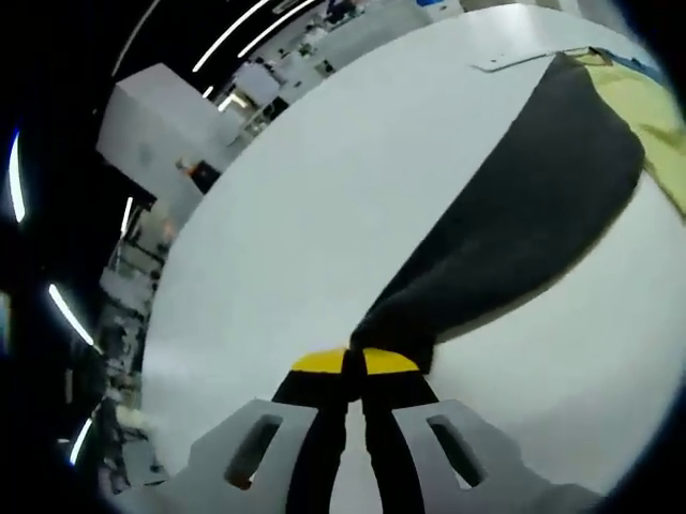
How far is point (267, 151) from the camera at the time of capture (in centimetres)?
54.3

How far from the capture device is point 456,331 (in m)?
0.112

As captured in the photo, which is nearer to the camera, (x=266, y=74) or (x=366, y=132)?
(x=366, y=132)

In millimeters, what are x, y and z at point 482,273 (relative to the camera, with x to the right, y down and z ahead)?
(74, 12, 115)

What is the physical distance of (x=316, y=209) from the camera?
251 millimetres

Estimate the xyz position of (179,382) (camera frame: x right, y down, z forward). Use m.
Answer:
(-0.360, 0.272, 0.310)

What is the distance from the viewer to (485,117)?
0.546 ft

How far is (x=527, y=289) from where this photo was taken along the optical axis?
9.5 cm

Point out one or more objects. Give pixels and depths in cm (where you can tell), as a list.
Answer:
- smooth white table [310,213]: 25.6 cm
- soft dark grey sleeve [515,224]

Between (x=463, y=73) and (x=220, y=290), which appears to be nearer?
(x=463, y=73)

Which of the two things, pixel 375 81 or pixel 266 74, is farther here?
pixel 266 74

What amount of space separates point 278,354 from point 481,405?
17.0 centimetres

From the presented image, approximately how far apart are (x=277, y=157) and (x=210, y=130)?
8.564 feet

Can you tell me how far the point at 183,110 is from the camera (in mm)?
1775

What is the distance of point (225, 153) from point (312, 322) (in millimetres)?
2726

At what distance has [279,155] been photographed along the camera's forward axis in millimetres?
450

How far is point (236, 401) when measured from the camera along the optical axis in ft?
0.625

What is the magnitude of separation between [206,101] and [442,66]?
3448 mm
